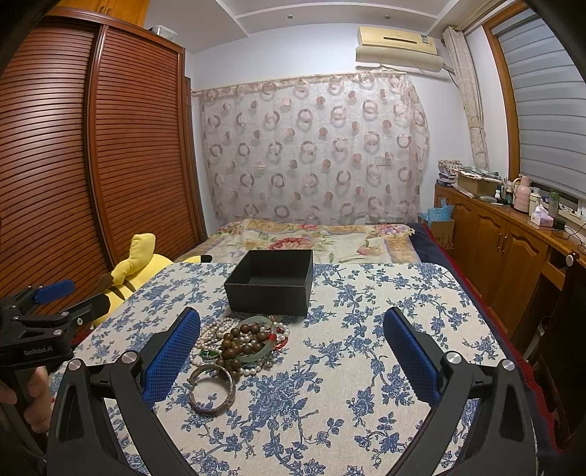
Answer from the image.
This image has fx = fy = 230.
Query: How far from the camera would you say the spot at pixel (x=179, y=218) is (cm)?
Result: around 127 cm
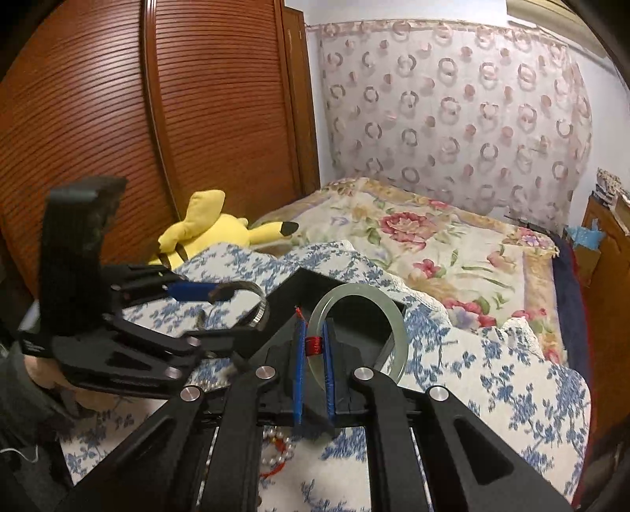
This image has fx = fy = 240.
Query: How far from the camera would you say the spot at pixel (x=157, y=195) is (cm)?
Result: around 75 cm
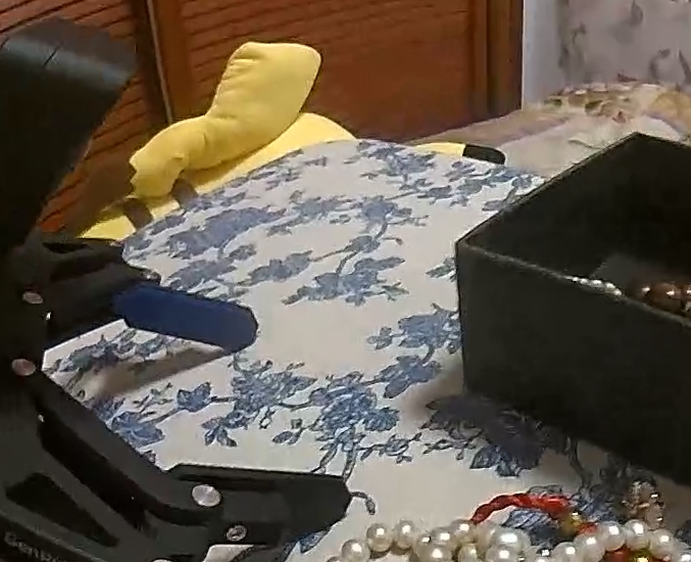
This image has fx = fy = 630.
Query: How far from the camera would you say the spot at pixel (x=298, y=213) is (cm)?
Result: around 36 cm
